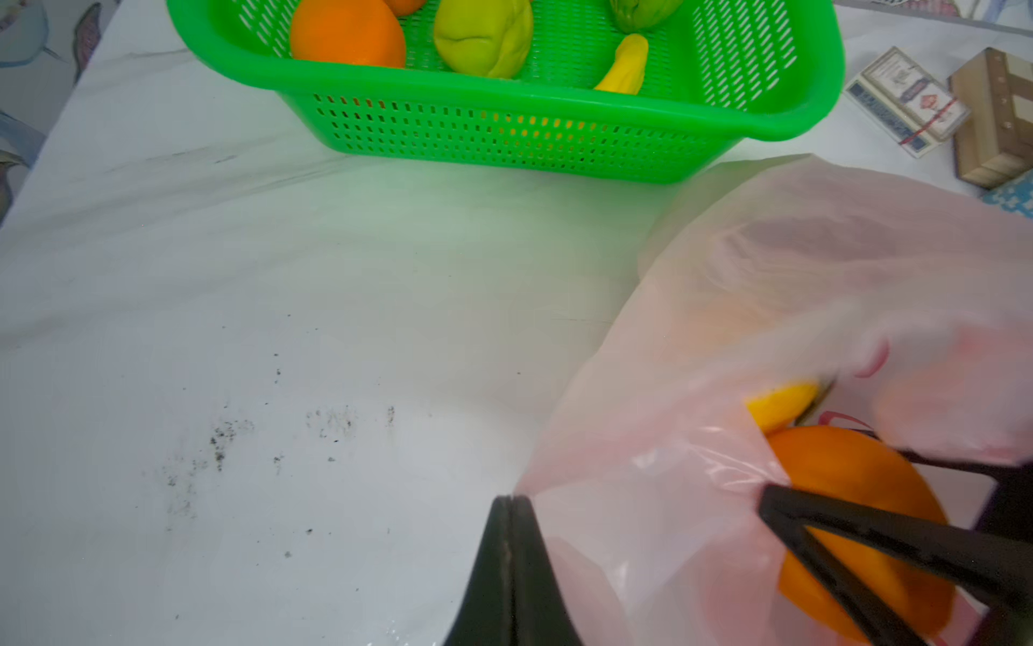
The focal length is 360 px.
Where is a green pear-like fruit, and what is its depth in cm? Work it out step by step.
Pixel: (482, 30)
Opposite edges: (434, 39), (531, 39)
Apparent size = 531 − 434 = 97 px
Actual size ≈ 7.1 cm
Depth = focal length × actual size ÷ apparent size = 360 × 7.1 ÷ 97 = 26.4 cm
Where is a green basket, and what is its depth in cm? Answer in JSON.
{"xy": [744, 68], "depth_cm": 26.5}
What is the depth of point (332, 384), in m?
0.228
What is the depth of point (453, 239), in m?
0.263
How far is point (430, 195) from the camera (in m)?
0.272
